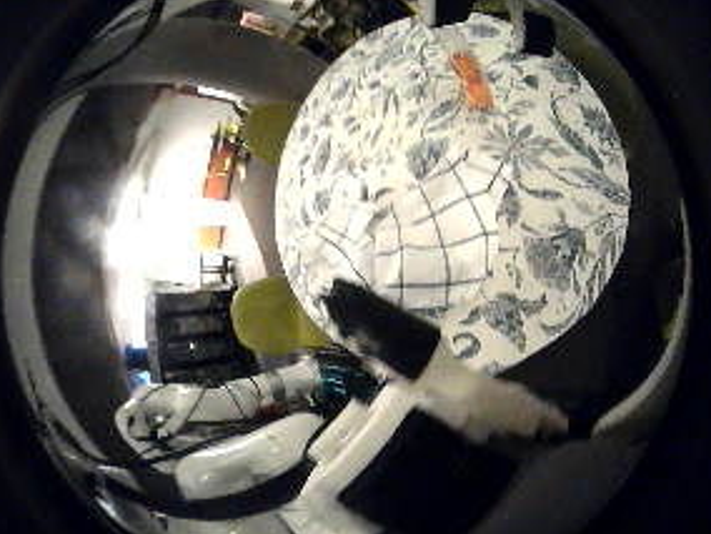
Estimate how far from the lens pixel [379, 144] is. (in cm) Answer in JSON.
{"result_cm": 34.6}

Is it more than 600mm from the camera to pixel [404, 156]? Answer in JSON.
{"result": false}

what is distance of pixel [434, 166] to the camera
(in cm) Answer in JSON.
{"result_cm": 27.4}

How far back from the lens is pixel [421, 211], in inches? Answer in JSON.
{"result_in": 10.7}

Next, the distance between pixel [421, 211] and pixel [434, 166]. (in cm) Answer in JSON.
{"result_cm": 8.4}

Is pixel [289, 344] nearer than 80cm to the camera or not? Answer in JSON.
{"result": false}

